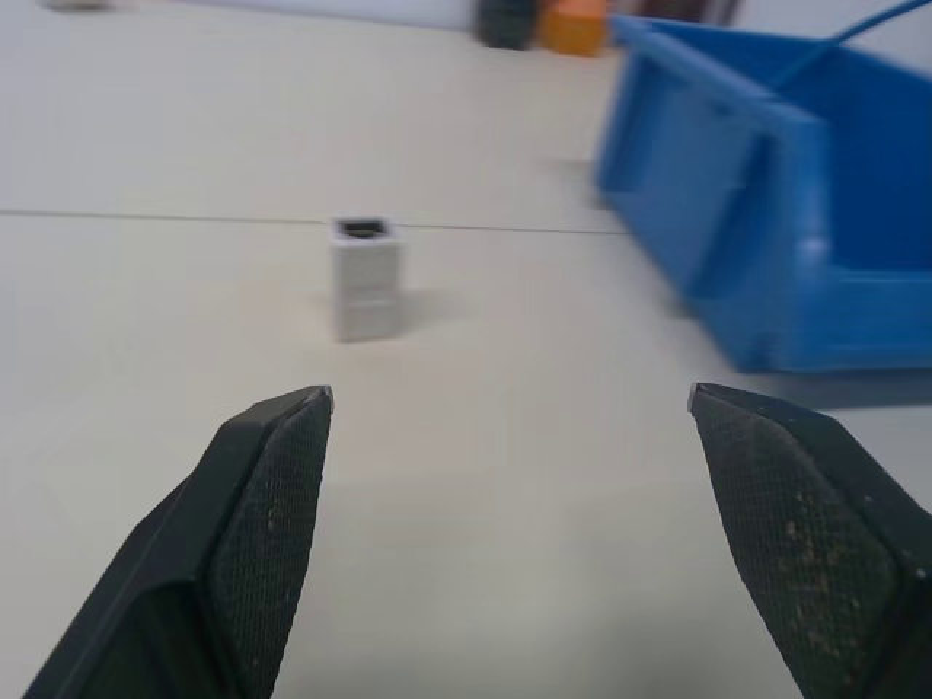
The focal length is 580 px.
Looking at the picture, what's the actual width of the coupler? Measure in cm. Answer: Edge to edge, the coupler spans 2.0 cm.
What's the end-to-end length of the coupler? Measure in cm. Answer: Based on the photo, the length of the coupler is estimated at 3.8 cm.
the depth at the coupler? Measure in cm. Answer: The range from the camera to the coupler is 17.0 cm.
